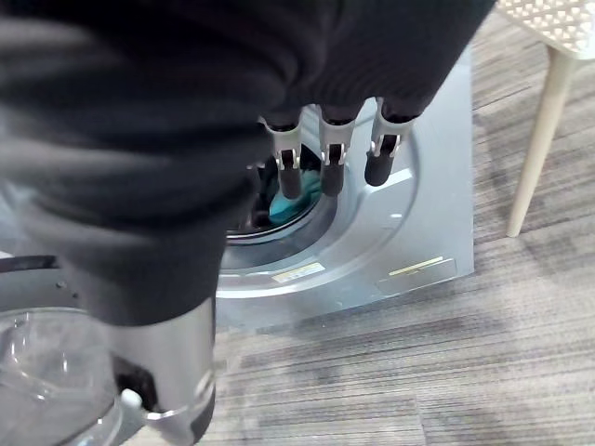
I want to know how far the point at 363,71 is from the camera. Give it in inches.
The depth of the point at 363,71 is 2.6 in.
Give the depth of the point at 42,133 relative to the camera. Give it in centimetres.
Relative to the camera, the point at 42,133 sits at a depth of 4.7 cm.
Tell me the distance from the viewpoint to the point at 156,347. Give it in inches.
Relative to the camera, the point at 156,347 sits at a depth of 2.8 in.
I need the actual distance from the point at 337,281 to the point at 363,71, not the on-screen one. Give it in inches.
The actual distance between the point at 337,281 and the point at 363,71 is close to 15.3 in.
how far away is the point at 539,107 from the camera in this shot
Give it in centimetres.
Measured from the camera, the point at 539,107 is 28.6 cm away.
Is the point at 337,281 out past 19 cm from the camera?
Yes
